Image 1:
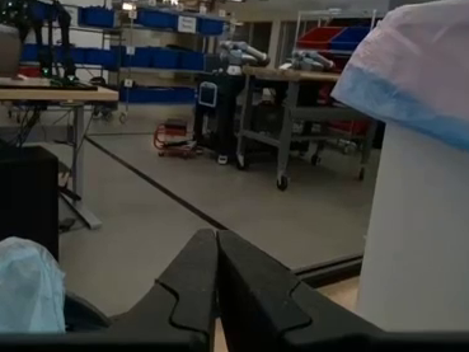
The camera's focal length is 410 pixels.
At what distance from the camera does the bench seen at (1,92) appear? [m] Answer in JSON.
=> {"answer_m": 1.4}
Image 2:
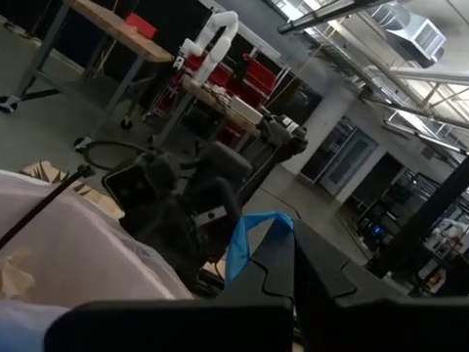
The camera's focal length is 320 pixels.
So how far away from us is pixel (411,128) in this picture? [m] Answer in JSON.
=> {"answer_m": 4.9}
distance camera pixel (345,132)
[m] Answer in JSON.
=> {"answer_m": 5.2}
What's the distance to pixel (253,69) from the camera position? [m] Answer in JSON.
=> {"answer_m": 3.8}
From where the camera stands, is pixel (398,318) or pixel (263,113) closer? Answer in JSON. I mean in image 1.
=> {"answer": "pixel (398,318)"}
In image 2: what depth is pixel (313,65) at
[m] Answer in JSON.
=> {"answer_m": 5.2}
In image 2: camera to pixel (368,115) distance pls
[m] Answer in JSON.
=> {"answer_m": 5.1}
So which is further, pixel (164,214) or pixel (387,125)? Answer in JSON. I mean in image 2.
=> {"answer": "pixel (387,125)"}
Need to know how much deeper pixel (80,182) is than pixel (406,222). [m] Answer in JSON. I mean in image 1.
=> {"answer_m": 2.4}
